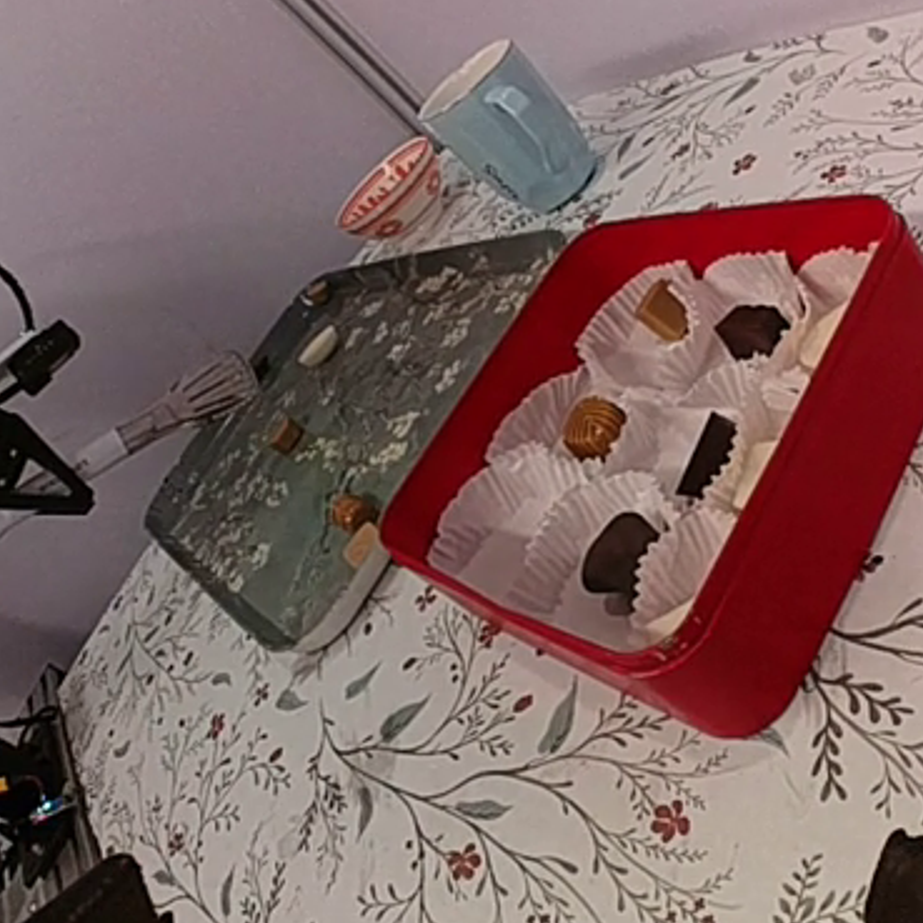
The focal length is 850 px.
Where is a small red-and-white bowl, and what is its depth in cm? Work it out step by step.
Pixel: (398, 188)
Endpoints: (356, 236), (434, 158)
Size in pixels = sqrt((434 - 356)^2 + (236 - 158)^2) = 110 px
Actual size ≈ 9.7 cm
Depth = focal length * actual size / size in pixels = 850 * 9.7 / 110 = 75.0 cm
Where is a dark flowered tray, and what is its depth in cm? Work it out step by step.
Pixel: (238, 514)
Endpoints: (223, 603), (453, 248)
Size in pixels = sqrt((453 - 223)^2 + (603 - 248)^2) = 423 px
Actual size ≈ 30.9 cm
Depth = focal length * actual size / size in pixels = 850 * 30.9 / 423 = 62.1 cm
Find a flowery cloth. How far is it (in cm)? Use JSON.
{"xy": [433, 856], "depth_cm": 30.6}
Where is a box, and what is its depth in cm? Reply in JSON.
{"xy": [729, 674], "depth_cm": 23.0}
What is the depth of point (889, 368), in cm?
25.4
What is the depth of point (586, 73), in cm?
69.7
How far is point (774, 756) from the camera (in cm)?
24.0
